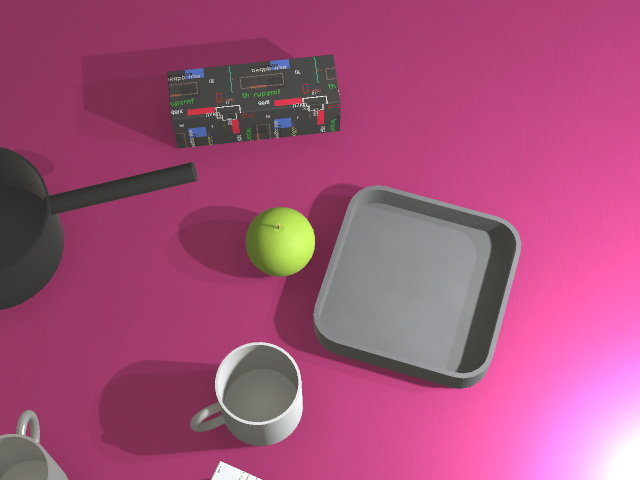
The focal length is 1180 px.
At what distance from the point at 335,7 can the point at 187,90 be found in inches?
10.03

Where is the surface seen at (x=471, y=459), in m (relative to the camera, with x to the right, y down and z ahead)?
(0.165, 0.239, 1.292)

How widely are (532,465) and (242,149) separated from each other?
51.1 centimetres

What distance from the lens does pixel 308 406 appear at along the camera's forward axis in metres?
1.32

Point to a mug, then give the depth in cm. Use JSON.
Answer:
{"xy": [27, 454], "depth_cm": 126.7}

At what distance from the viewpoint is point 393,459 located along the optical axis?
129.2 centimetres

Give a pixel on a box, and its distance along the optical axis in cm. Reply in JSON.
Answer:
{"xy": [254, 101], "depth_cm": 140.0}

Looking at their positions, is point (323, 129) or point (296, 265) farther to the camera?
point (323, 129)

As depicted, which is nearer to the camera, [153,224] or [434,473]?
[434,473]

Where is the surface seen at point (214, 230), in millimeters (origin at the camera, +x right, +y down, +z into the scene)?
(-125, -11, 1408)

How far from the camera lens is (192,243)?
1401mm

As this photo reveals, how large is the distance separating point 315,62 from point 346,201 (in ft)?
0.56

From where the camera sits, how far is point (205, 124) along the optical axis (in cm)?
141.0

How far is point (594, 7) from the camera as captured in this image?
153.8 cm

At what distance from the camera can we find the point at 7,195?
4.674ft

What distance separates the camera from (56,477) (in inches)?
47.64

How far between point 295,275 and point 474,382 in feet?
0.79

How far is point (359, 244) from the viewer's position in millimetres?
1396
